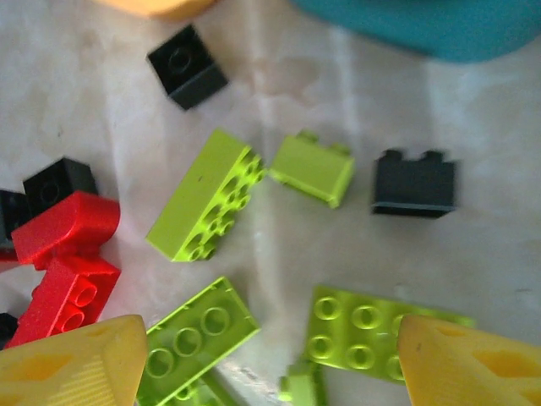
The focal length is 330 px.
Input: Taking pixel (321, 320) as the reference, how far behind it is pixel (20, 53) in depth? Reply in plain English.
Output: Something like 10.2 cm.
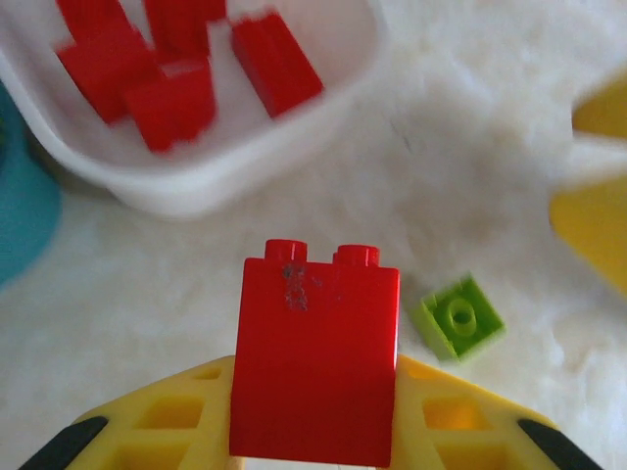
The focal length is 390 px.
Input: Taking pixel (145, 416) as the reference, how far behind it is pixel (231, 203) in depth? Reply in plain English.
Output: Something like 14.8 cm.
